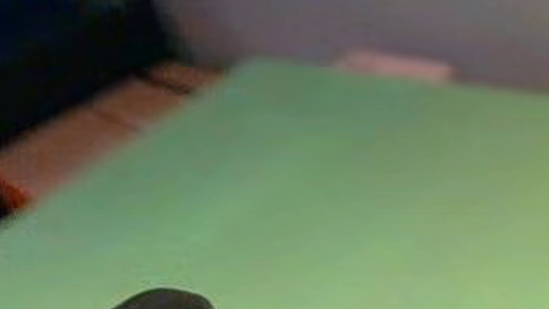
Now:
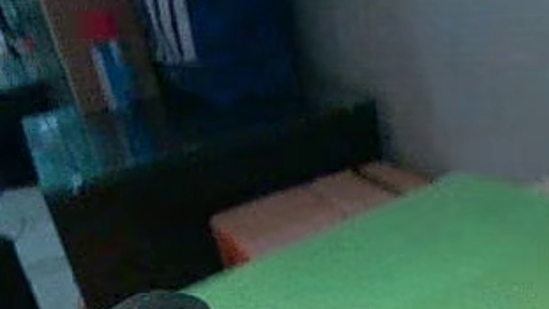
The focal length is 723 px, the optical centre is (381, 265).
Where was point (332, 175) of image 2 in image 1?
[114, 86]
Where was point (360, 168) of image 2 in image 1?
[145, 73]
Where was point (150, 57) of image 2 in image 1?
out of view
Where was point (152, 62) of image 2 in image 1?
out of view
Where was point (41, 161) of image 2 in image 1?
out of view
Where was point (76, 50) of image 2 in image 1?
out of view
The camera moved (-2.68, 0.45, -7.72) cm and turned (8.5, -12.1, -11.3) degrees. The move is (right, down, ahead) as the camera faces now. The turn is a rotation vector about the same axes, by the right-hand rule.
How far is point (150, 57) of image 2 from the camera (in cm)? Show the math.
Same point in image 1: out of view, so can't triangulate
Depth by eye ≈ 121.4 cm
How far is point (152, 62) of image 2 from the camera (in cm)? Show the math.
Same point in image 1: out of view, so can't triangulate
Depth by eye ≈ 121.6 cm
